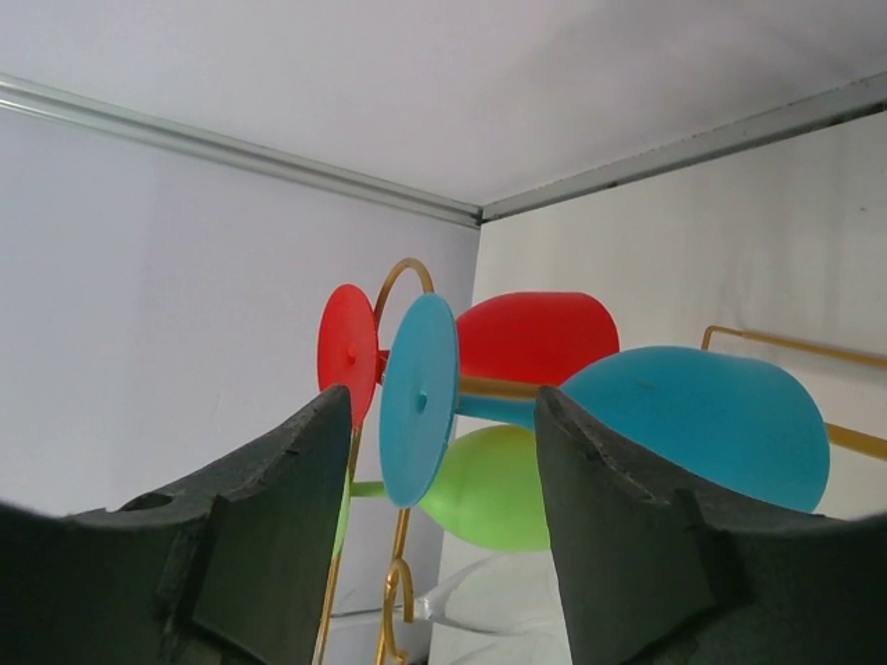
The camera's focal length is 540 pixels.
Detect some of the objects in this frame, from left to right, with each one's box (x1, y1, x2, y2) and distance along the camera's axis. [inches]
1. clear wine glass: [414, 550, 564, 636], 14.2 in
2. gold wire rack: [701, 326, 887, 460], 13.5 in

